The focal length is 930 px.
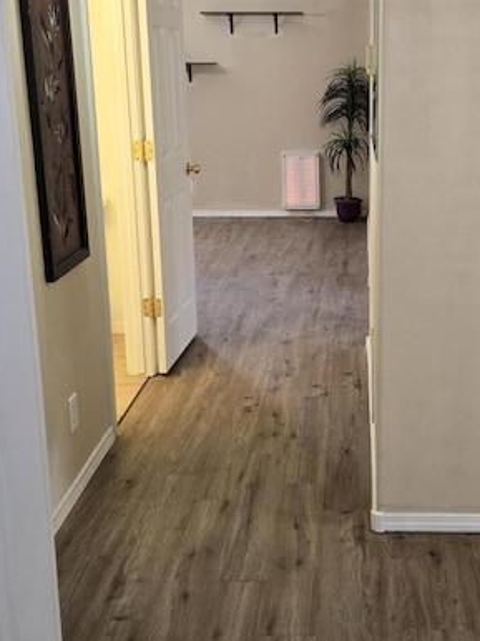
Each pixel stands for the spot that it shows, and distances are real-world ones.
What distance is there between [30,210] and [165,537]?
1129 mm

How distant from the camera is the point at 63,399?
3.25 meters

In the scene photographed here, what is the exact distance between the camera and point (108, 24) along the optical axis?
14.2 ft

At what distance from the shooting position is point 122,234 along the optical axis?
4.51 m

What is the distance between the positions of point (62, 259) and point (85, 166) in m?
0.49

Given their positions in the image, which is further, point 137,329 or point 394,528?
point 137,329

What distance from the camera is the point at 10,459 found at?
167 centimetres

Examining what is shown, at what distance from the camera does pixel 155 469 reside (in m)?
3.59

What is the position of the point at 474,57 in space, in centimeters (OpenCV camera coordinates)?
(67, -75, 258)

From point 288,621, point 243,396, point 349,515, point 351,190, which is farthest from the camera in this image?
point 351,190

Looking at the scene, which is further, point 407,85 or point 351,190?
point 351,190

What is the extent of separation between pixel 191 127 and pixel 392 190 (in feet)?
20.7

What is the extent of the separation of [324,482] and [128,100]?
1.99 m

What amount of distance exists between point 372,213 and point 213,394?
1361mm

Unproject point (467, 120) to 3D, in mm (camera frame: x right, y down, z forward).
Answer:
(662, -582, 2636)

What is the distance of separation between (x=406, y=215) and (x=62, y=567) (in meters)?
1.49

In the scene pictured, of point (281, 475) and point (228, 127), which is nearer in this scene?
point (281, 475)

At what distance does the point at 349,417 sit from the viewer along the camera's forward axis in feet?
13.1

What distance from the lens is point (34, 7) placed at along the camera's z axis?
2.90 m

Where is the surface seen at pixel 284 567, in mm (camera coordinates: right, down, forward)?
(141, 752, 2842)

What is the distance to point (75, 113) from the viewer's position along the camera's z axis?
135 inches

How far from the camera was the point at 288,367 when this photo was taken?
468 cm

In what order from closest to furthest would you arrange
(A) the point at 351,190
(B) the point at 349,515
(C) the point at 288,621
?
(C) the point at 288,621 → (B) the point at 349,515 → (A) the point at 351,190
